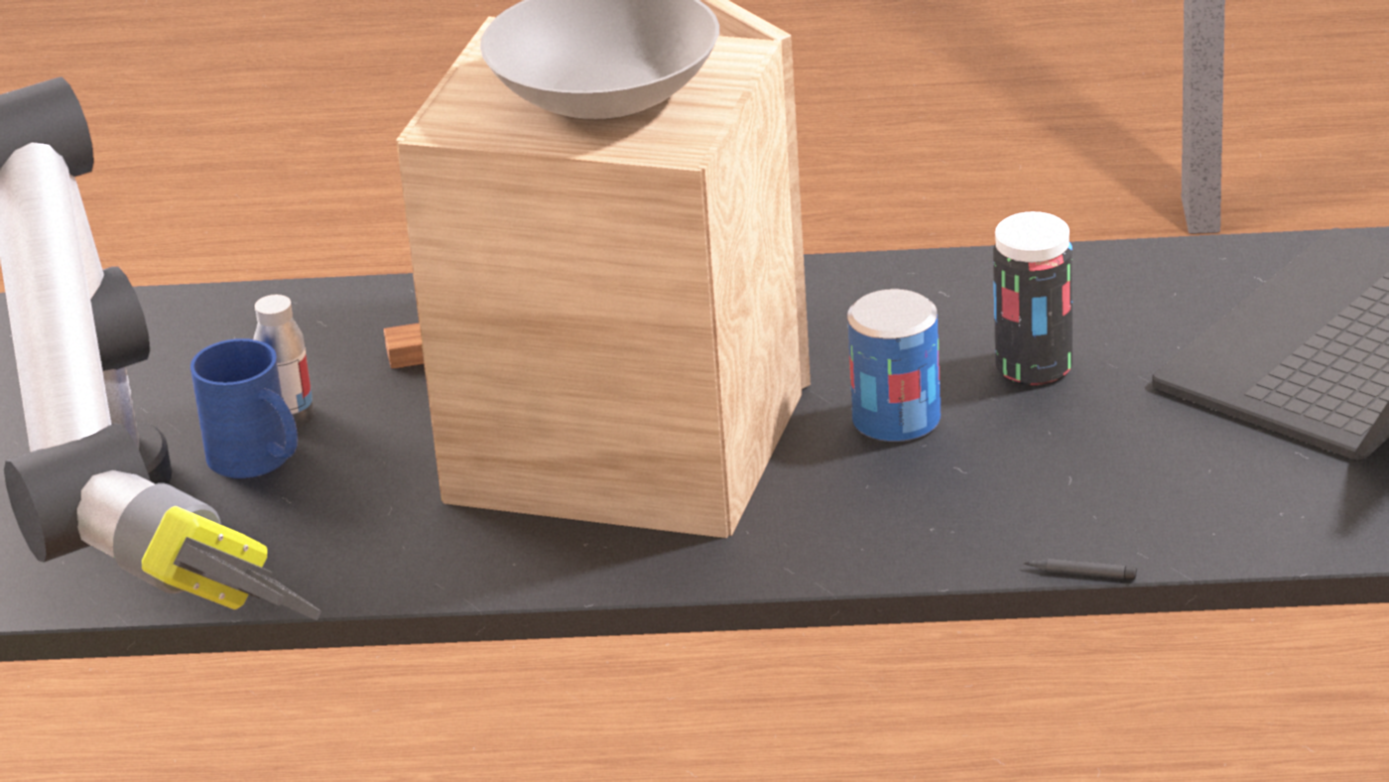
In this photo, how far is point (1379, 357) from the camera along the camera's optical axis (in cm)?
294.4

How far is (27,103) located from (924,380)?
2.503ft

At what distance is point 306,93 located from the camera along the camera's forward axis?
5.530 meters

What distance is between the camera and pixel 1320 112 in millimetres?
5264

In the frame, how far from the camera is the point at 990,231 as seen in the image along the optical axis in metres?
5.029

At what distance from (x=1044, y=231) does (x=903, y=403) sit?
0.621 ft

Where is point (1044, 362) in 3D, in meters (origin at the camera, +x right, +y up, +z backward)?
(0.296, 0.024, -2.948)

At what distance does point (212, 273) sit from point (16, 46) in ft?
2.892

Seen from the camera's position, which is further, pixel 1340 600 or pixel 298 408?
pixel 298 408

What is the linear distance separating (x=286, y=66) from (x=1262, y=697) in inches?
86.93

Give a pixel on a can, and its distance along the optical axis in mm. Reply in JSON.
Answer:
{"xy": [894, 365], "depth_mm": 2860}

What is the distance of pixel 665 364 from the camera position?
107.51 inches

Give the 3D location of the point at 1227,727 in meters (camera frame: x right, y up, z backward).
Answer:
(0.620, -0.391, -4.040)

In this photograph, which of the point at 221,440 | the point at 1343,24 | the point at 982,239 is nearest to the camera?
the point at 221,440

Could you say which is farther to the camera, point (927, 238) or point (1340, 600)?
point (927, 238)

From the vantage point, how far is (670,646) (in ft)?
13.915

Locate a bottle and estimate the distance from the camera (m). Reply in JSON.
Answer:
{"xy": [287, 354], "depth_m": 2.945}

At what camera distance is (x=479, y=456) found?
283.6cm

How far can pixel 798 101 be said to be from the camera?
5.401m
